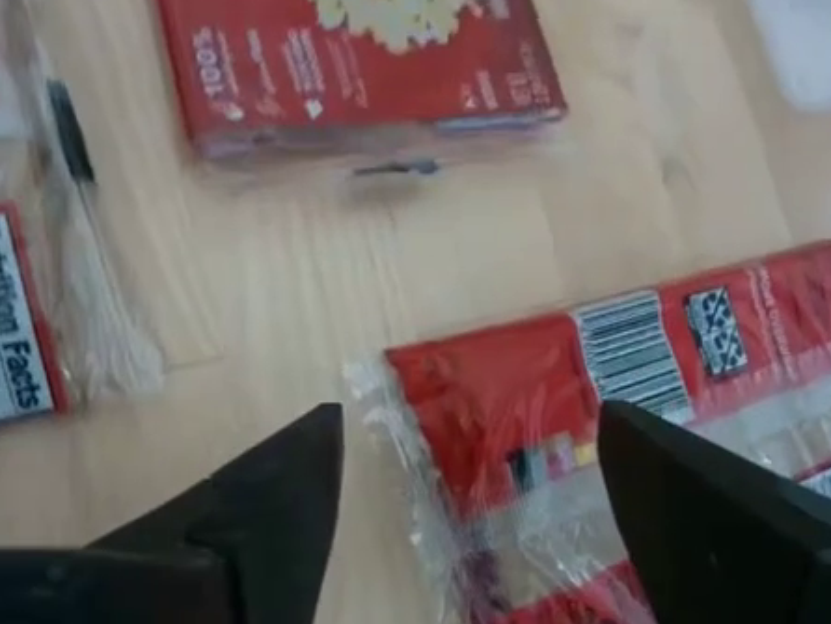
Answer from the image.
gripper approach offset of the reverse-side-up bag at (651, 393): 3.9 centimetres.
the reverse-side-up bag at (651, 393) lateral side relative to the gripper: Right.
